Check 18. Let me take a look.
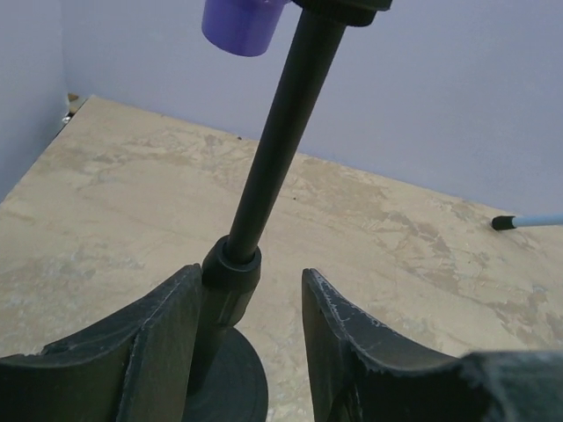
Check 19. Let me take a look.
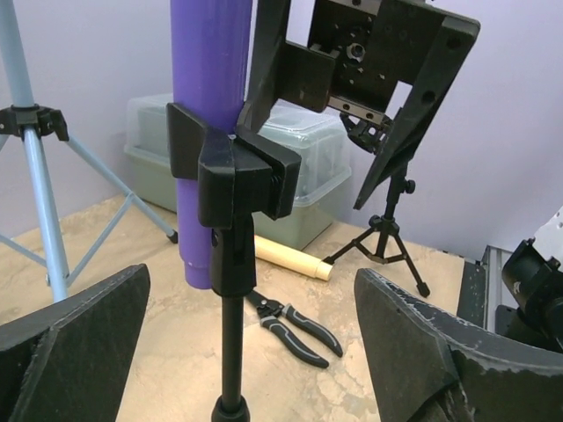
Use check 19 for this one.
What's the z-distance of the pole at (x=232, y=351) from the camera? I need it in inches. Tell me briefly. The depth of the pole at (x=232, y=351) is 8 inches.
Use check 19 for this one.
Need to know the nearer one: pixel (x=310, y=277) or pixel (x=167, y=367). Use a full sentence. Of pixel (x=310, y=277) and pixel (x=167, y=367), the shallower in depth is pixel (x=167, y=367).
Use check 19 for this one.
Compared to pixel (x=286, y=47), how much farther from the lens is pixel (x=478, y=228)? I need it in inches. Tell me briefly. The range offset of pixel (x=478, y=228) beyond pixel (x=286, y=47) is 18 inches.
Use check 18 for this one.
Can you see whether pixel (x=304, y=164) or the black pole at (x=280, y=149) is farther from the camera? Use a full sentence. Of the two, pixel (x=304, y=164) and the black pole at (x=280, y=149), the farther is pixel (x=304, y=164).
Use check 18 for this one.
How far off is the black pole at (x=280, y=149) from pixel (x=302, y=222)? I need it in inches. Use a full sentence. From pixel (x=302, y=222) to the black pole at (x=280, y=149) it is 12 inches.
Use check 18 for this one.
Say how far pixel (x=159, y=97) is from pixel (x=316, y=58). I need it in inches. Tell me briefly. The distance of pixel (x=159, y=97) from pixel (x=316, y=58) is about 16 inches.
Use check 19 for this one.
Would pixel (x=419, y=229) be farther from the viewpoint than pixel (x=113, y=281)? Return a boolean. True
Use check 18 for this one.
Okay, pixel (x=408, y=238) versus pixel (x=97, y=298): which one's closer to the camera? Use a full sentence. For pixel (x=408, y=238) versus pixel (x=97, y=298), closer to the camera is pixel (x=97, y=298).
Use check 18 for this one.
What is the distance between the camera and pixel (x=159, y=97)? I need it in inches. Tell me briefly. The depth at pixel (x=159, y=97) is 18 inches.
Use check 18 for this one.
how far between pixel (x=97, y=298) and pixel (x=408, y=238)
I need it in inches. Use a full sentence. A string stretched from pixel (x=97, y=298) to pixel (x=408, y=238) would measure 13 inches.
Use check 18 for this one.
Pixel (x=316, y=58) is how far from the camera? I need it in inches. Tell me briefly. The distance from the camera to pixel (x=316, y=58) is 4 inches.
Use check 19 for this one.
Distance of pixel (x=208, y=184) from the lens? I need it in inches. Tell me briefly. The distance from the camera to pixel (x=208, y=184) is 5 inches.
